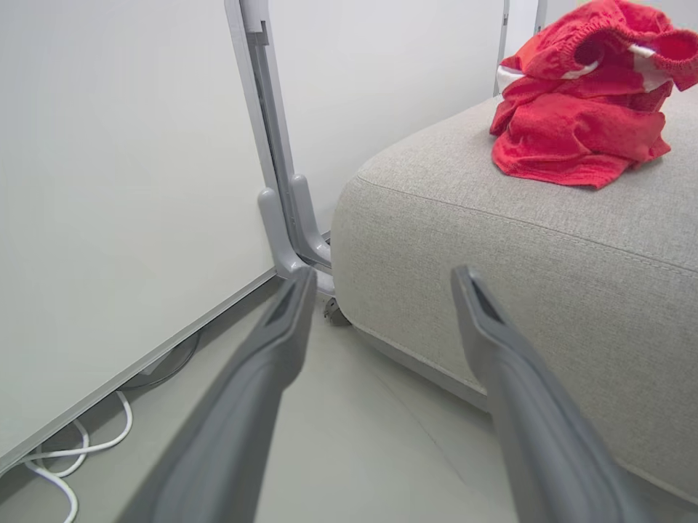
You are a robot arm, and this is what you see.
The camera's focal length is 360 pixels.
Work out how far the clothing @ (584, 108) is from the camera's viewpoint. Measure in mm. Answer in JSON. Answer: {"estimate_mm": 284}
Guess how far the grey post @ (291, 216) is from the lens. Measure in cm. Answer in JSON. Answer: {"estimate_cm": 73.8}
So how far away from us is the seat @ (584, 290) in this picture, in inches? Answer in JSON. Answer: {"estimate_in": 10.9}
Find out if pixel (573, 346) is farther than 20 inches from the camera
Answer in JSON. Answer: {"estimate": false}
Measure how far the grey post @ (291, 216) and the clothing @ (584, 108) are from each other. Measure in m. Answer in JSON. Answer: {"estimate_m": 0.558}
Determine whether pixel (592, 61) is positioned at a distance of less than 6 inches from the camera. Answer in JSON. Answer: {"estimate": false}
